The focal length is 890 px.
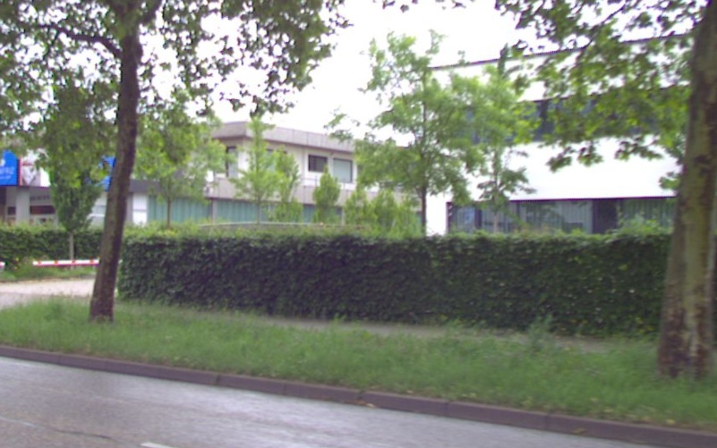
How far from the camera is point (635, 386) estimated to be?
30.9 ft

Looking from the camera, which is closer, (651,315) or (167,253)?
(651,315)

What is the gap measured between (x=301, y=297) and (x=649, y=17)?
784 centimetres

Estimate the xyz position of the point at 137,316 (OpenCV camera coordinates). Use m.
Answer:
(-4.01, 1.63, 15.82)

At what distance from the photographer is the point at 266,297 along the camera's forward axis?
59.0ft

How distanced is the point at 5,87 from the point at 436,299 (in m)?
9.03

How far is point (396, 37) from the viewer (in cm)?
2125

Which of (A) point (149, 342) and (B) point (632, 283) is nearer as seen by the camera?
(A) point (149, 342)

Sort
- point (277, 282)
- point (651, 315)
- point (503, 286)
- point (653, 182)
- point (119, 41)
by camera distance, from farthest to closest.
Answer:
point (653, 182)
point (277, 282)
point (119, 41)
point (503, 286)
point (651, 315)

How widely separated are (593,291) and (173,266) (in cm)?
905

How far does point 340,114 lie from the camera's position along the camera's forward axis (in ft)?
74.3

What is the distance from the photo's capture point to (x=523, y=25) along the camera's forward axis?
10.7 meters

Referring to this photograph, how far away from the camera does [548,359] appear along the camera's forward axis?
36.2 feet

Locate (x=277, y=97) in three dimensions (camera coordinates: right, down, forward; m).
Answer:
(-1.48, -2.24, 16.08)

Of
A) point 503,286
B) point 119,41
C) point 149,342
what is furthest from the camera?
point 119,41

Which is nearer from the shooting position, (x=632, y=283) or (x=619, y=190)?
(x=632, y=283)

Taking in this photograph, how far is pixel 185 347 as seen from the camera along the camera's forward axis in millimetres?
11826

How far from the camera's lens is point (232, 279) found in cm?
1847

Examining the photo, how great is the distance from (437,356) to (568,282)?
16.3 feet

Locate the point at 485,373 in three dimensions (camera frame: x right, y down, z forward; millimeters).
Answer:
(1313, 1548, 9823)

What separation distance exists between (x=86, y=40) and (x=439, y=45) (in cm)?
851

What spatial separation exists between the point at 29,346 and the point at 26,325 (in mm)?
1357

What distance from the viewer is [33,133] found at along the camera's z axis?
18.1m
